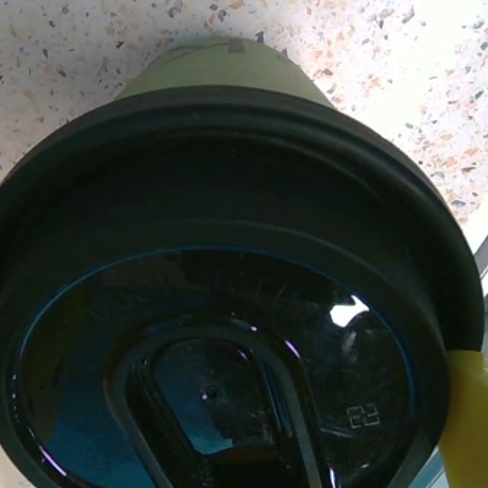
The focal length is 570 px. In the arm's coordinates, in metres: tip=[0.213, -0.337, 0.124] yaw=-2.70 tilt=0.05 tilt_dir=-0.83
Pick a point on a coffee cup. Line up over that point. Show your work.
Coffee cup: pixel (220, 244)
Where the gripper would land: (213, 377)
Offset right in the picture ≈ 0.001 m
Offset up in the picture ≈ 0.032 m
Picture right, in the arm's axes = (cos(yaw), sin(yaw)) = (cos(-2.70), sin(-2.70)) = (-0.904, -0.427)
Picture up, in the arm's axes = (-sin(yaw), cos(yaw)) = (0.427, -0.904)
Move = offset right × picture right + offset up × picture up = 0.001 × (-0.904, -0.427) + 0.032 × (0.427, -0.904) = (0.013, -0.029) m
New position = tip + move = (0.213, -0.337) + (0.013, -0.029) = (0.226, -0.366) m
Distance to move = √(0.013² + (-0.029)²) = 0.032 m
Already lined up (within 0.02 m)? 0.032 ≥ 0.02, so no
